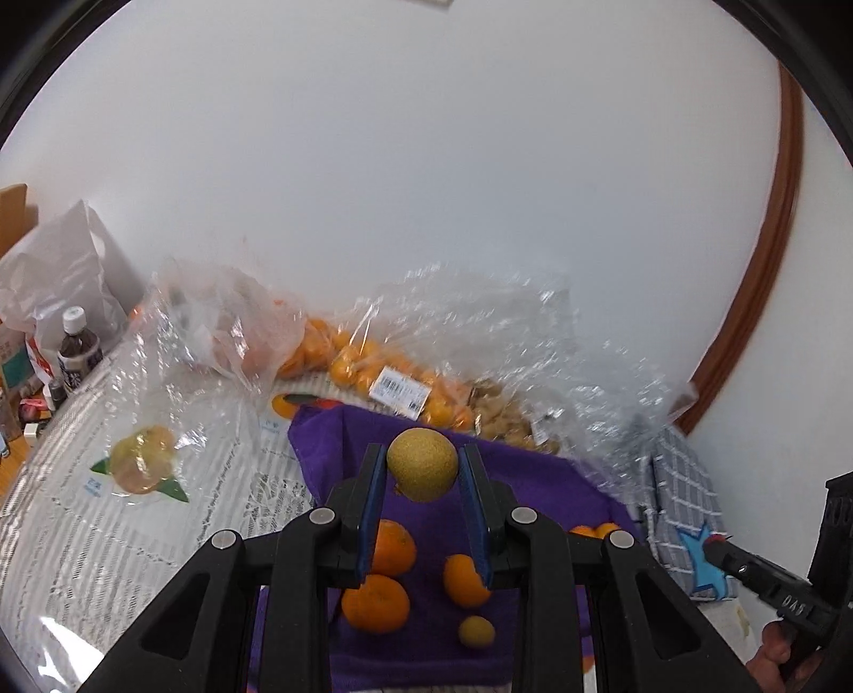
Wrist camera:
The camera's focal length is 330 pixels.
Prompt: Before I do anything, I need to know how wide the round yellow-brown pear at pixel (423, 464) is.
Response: 2.5 cm

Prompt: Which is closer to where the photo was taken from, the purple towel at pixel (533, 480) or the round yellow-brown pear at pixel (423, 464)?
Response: the round yellow-brown pear

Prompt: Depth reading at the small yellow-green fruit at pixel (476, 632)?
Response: 15.8 cm

